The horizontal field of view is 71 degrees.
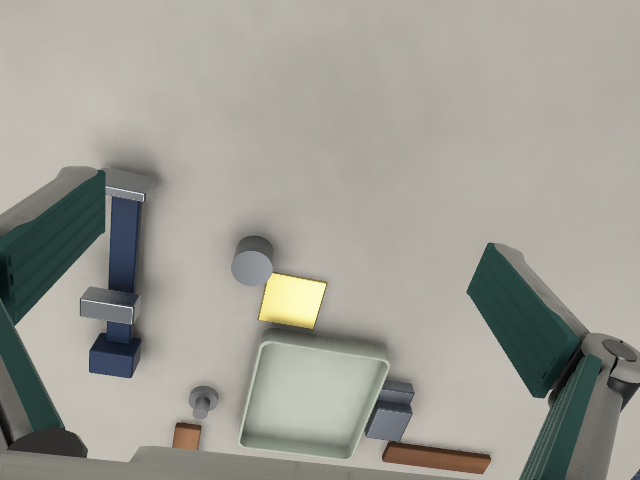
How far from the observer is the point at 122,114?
313 millimetres

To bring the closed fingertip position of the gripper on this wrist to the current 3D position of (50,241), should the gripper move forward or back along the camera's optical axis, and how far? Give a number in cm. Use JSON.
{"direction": "back", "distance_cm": 4.7}

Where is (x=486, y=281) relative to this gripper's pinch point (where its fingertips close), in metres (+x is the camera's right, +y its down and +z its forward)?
(0.071, 0.018, 0.000)

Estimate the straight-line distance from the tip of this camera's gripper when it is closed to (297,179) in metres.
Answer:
0.17

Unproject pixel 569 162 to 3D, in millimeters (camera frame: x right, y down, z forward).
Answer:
(192, -60, 344)

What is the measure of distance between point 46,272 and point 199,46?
218 millimetres

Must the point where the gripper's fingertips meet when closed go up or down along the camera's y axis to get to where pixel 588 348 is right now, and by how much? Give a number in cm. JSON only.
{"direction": "down", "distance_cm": 3.2}

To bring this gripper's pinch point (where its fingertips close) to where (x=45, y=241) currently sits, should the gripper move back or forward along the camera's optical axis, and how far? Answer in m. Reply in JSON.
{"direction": "back", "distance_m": 0.049}

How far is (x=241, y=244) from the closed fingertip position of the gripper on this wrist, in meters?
0.19

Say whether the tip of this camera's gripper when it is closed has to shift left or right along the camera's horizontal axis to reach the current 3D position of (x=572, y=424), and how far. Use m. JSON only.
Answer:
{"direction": "right", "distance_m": 0.061}

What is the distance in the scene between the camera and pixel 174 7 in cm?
28.4

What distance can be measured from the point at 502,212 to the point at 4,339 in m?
0.35

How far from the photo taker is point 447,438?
1.588 feet

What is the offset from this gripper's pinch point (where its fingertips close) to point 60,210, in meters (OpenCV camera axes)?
(-0.068, -0.007, -0.043)

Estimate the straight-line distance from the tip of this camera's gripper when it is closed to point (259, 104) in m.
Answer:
0.17

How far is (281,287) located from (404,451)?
0.24m

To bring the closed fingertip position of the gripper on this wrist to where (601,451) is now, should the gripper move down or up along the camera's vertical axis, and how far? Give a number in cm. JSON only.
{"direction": "down", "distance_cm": 4.8}

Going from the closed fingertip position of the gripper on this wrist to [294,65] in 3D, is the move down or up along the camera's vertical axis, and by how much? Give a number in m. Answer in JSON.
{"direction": "up", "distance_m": 0.117}

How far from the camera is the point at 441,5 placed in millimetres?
290

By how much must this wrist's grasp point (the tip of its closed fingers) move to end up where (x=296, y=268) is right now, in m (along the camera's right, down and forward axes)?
(-0.013, 0.026, 0.205)
